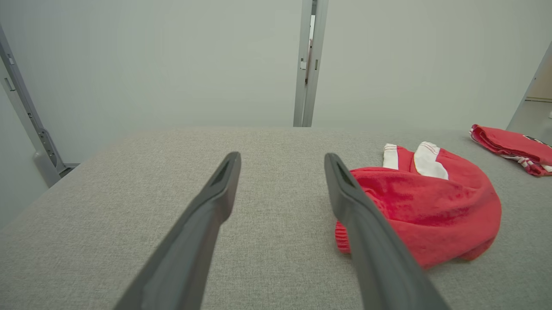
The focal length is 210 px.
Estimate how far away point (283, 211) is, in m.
0.28
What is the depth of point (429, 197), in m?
0.21
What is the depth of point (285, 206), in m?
0.28
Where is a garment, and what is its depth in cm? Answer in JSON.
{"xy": [431, 211], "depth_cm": 20.9}
